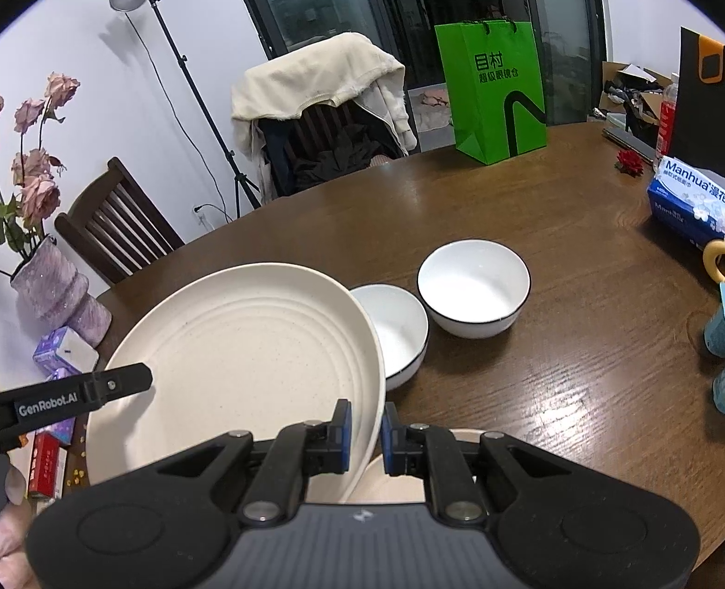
point [272, 367]/point [204, 74] farther from lens ... Point [204, 74].
point [627, 476] camera range ... 8 in.
point [193, 163] distance from viewpoint ... 63 in.
nearest pick (point [647, 303], point [412, 188]) ... Point [647, 303].
point [241, 97] z distance from camera ... 43 in.
